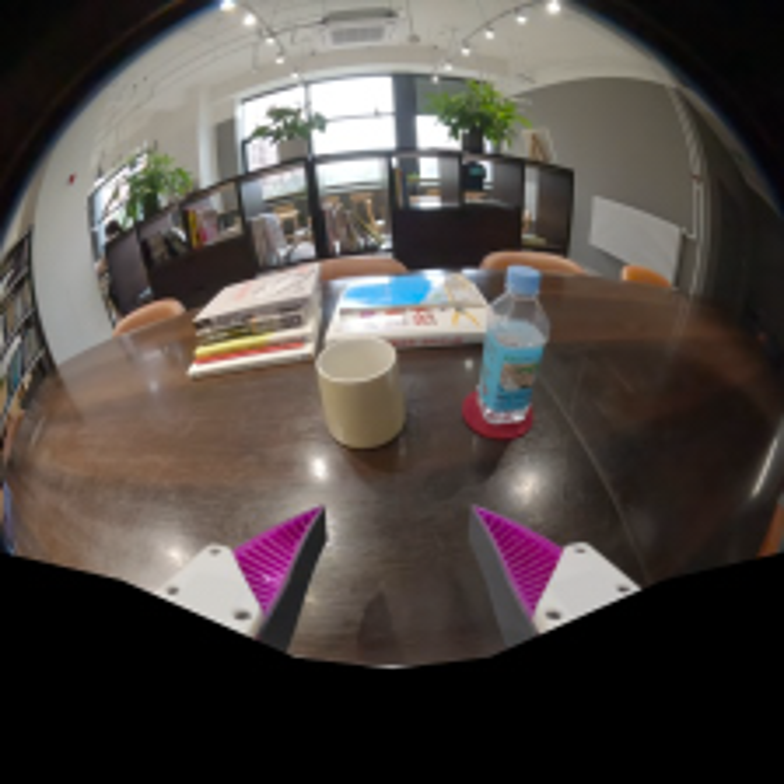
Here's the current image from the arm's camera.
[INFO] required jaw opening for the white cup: 76 mm
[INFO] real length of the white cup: 115 mm
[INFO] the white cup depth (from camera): 280 mm
